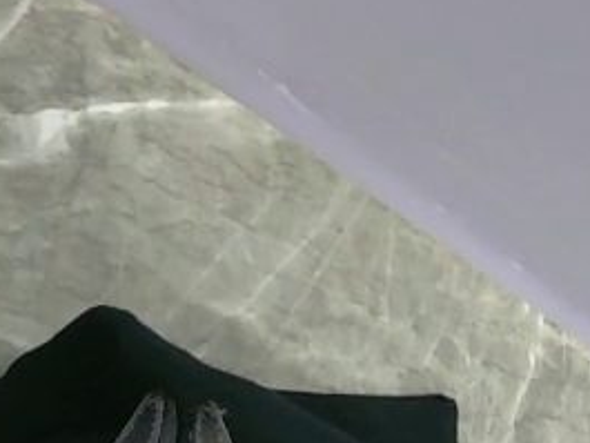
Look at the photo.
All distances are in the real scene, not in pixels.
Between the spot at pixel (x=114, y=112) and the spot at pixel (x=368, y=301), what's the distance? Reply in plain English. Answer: Just about 107 mm.
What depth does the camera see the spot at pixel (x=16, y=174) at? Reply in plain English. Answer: Roughly 230 mm from the viewpoint.
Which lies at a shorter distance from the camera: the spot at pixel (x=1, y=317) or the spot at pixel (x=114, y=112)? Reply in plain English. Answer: Looks like the spot at pixel (x=1, y=317).
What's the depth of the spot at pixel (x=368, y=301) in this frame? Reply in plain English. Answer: Somewhere near 298 mm.
